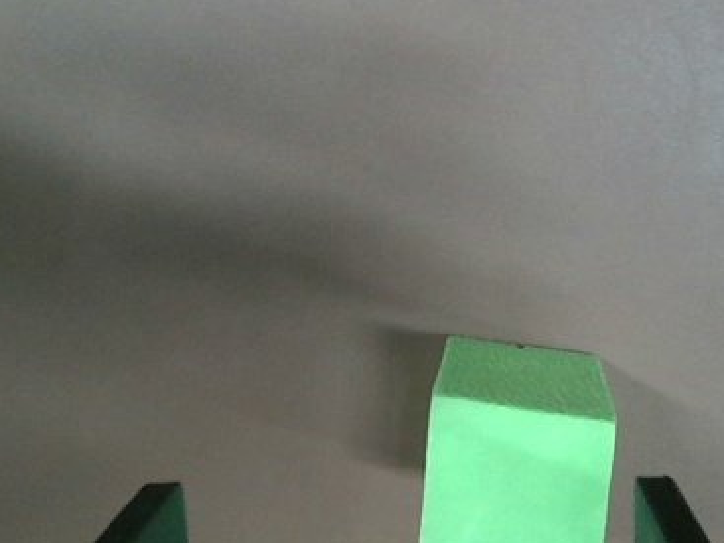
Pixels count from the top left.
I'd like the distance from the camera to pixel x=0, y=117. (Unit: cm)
Roughly 31.6 cm.
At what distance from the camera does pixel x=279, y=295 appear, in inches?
It's 12.2 in away.
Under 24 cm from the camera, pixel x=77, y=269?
No.
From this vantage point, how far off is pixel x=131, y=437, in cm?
It's roughly 33.8 cm from the lens.
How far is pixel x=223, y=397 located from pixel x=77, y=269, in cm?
~7.8 cm
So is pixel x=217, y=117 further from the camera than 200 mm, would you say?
Yes.
